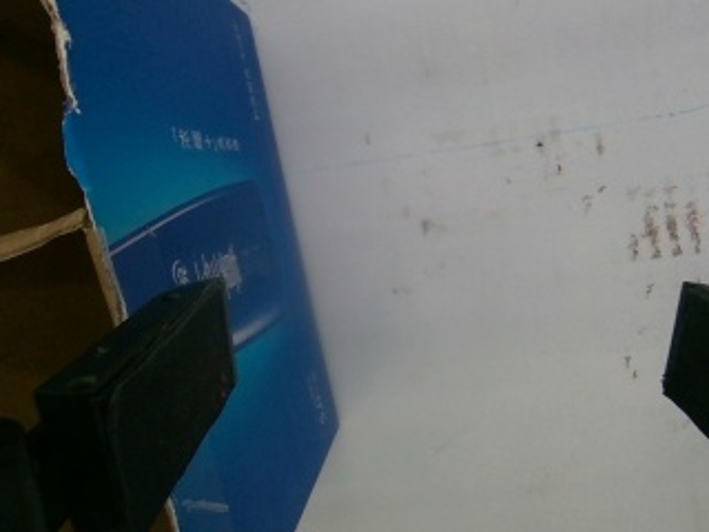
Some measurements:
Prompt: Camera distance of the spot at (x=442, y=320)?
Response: 283 millimeters.

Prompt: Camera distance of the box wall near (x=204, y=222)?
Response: 180 millimeters.

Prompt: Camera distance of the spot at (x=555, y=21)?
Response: 238 millimeters.

